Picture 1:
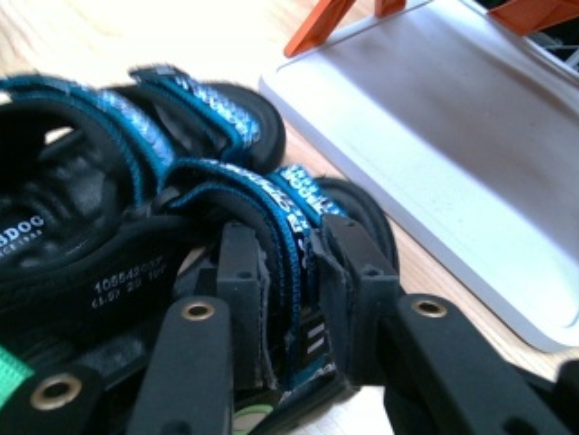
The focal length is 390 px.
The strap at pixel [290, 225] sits 10.0 cm from the camera.
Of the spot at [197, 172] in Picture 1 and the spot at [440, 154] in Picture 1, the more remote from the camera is the spot at [440, 154] in Picture 1.
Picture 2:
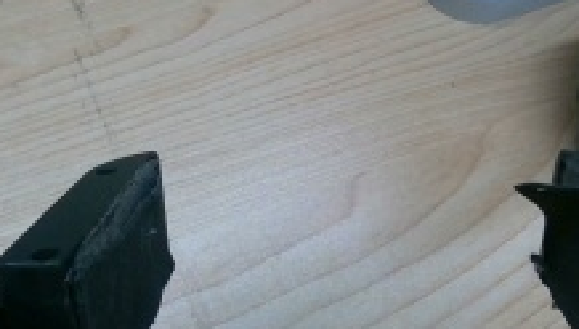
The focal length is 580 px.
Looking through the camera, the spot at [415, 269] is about 17.5 cm away.
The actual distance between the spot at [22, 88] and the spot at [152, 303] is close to 14.3 cm.
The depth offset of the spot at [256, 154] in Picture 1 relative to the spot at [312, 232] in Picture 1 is 6.4 cm.
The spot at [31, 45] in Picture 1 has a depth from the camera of 23.0 cm.
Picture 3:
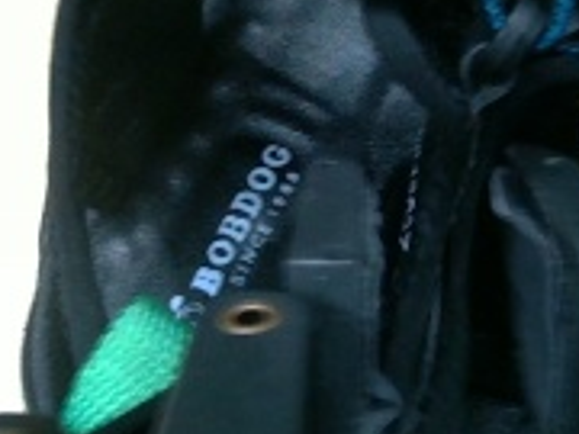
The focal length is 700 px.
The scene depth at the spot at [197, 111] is 13.3 cm.
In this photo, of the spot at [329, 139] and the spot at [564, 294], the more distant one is the spot at [329, 139].
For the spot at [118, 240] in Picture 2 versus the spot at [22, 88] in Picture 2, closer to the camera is the spot at [118, 240] in Picture 2.
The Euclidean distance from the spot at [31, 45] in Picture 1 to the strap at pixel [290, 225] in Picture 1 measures 23.3 cm.
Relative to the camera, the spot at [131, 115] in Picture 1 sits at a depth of 12.2 cm.
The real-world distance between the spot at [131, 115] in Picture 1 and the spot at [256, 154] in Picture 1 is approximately 6.0 cm.
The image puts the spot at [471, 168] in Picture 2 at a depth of 19.8 cm.
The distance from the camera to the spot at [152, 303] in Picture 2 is 9.8 cm.
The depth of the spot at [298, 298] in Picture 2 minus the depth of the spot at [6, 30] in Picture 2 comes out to -5.9 cm.
